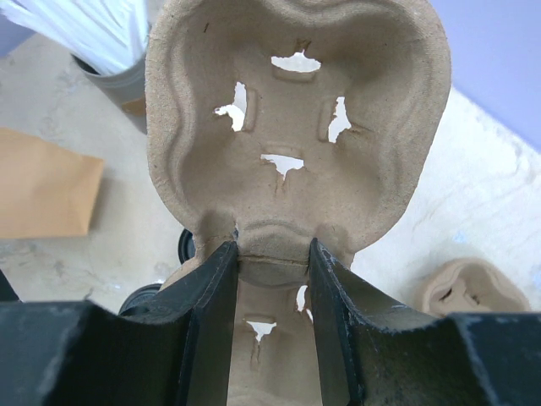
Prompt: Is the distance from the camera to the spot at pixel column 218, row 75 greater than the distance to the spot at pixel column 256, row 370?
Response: no

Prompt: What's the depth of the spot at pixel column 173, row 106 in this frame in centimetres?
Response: 11.4

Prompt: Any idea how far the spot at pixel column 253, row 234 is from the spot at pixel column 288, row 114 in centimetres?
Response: 5.7

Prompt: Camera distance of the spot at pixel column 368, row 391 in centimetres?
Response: 6.2

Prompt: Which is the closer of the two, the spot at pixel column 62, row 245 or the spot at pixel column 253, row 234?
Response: spot at pixel column 253, row 234

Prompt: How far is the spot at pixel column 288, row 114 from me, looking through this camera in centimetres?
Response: 15.0

